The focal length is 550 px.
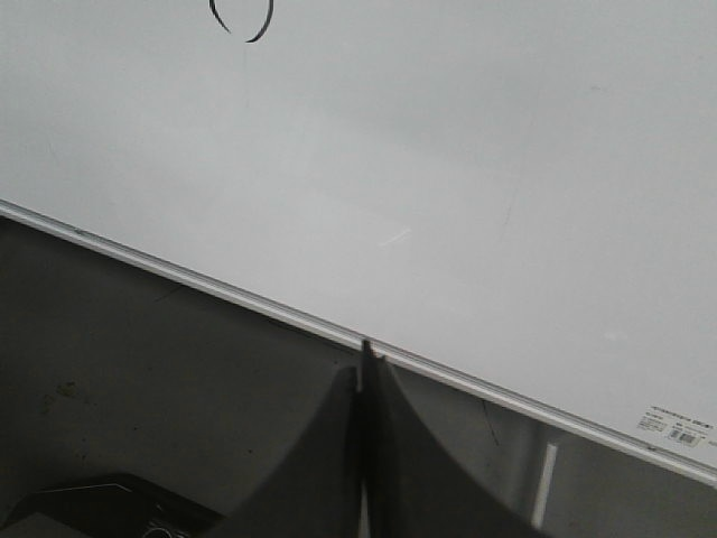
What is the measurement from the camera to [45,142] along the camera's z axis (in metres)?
0.476

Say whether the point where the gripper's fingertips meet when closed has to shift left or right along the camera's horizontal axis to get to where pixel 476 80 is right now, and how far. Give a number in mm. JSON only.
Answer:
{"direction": "right", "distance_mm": 74}

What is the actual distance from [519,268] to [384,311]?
0.117 m

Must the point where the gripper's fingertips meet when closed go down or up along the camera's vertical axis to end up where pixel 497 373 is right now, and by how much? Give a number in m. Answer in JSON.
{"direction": "down", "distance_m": 0.065}

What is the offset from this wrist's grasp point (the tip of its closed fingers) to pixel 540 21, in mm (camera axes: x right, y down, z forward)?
(105, -168, 206)

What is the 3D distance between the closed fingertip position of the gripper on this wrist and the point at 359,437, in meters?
0.028

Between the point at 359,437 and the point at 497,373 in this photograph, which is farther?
the point at 497,373

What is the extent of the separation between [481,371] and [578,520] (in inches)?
32.48

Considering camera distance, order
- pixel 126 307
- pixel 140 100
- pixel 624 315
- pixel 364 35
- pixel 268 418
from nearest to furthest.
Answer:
pixel 364 35 → pixel 624 315 → pixel 140 100 → pixel 268 418 → pixel 126 307

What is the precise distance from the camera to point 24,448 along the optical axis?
110.0 cm

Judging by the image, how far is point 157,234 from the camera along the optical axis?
491mm

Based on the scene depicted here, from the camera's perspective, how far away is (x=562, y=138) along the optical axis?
351 mm

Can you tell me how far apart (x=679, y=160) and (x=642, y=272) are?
0.081m

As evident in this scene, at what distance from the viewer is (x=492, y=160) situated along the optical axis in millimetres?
371

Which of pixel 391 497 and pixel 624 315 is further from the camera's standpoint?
pixel 624 315

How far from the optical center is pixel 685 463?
0.450 metres

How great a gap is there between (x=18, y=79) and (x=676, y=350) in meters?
0.548

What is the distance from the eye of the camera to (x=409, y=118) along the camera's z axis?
37.4 centimetres

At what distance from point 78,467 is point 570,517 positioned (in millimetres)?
966

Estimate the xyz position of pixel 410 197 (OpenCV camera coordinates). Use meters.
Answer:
(0.041, -0.043, 0.403)

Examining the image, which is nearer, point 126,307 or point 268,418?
point 268,418

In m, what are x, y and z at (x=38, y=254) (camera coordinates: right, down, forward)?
(-0.720, -0.003, 1.268)

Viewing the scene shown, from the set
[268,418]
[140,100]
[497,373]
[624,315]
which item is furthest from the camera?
[268,418]

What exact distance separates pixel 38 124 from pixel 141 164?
0.317 ft

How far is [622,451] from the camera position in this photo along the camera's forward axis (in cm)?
46.5

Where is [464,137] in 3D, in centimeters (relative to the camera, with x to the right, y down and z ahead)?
(7.3, -7.9, 36.9)

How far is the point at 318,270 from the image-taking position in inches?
18.14
